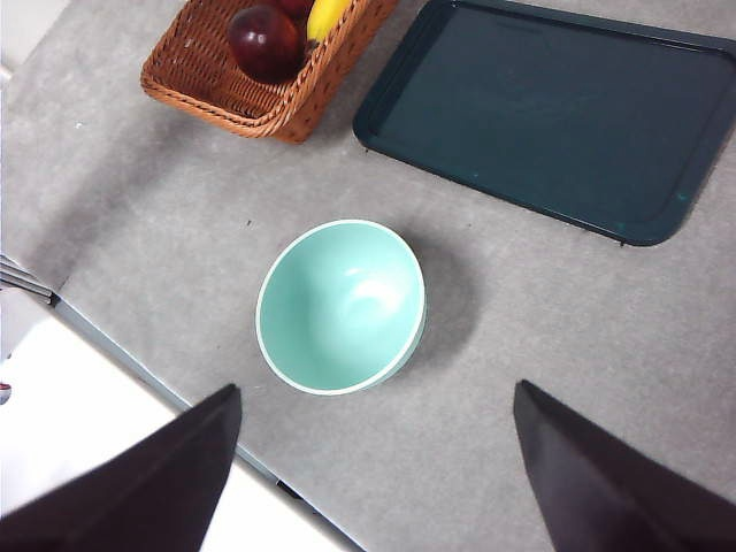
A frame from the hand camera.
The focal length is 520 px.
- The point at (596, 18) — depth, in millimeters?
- Maybe 401 millimeters.
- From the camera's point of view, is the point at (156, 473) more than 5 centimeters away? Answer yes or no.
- yes
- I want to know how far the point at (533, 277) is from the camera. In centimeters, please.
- Its depth is about 35.5 centimeters.
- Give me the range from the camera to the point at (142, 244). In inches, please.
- Around 19.5 inches.
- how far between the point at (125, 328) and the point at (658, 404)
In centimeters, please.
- My estimate is 42.2 centimeters.
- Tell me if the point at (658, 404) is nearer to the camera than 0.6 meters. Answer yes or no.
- yes
